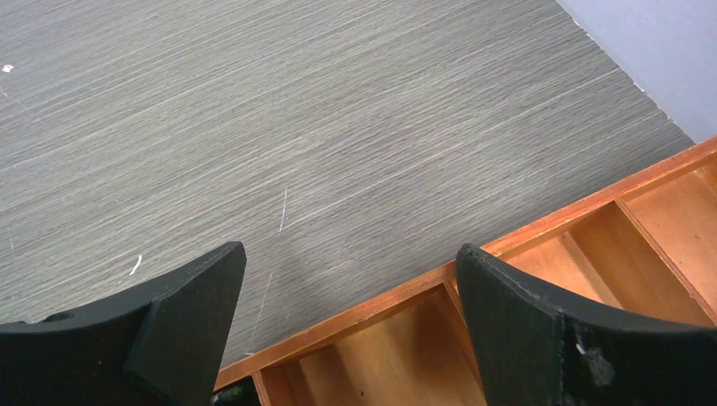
The spot at x=361, y=227 to the spot at x=320, y=312, how far (millimeters)?
52

Would you say the spot at x=320, y=312 or the spot at x=581, y=57 is farther from the camera?
spot at x=581, y=57

How far is the spot at x=672, y=238 located from the spot at x=581, y=57 (millimeters)?
129

Estimate the true distance between the spot at x=429, y=266 and the spot at x=378, y=183. (Unit: millimeters)
58

the depth at the spot at x=378, y=183 (millimeters)?
221

500 millimetres: is the spot at x=287, y=164 farther than that from the camera? Answer yes or no.
no

Need depth of the spot at x=429, y=266 from the camera. (Unit: millimeters)
199

